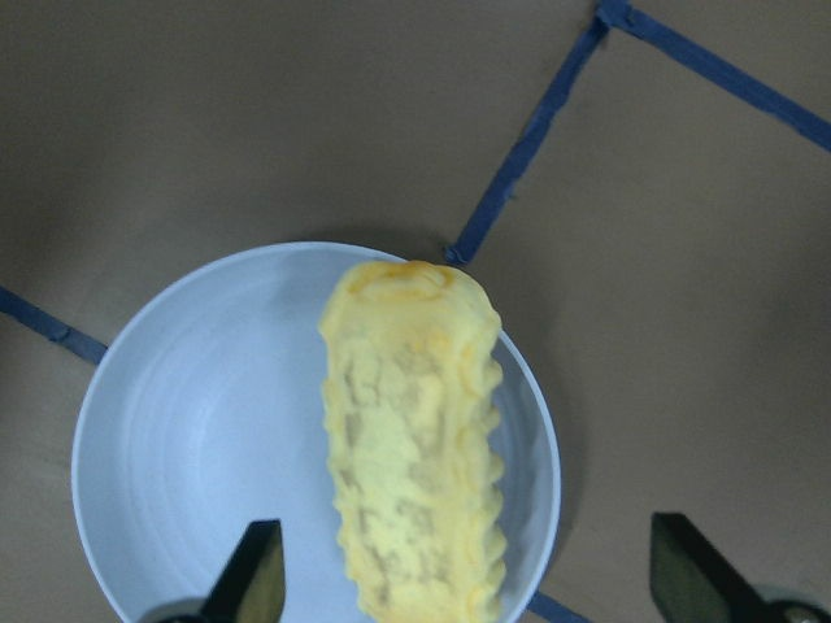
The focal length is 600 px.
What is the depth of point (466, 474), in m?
0.210
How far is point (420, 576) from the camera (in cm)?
22.0
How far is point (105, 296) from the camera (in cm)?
26.8
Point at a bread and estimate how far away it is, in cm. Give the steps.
Position in the image: (410, 330)
Edge pixels: (330, 444), (487, 441)
Size in pixels = √((487 − 330)² + (444 − 441)²) = 157 px
Physical size ≈ 5.7 cm
Depth = focal length × physical size / size in pixels = 600 × 5.7 / 157 = 21.8 cm
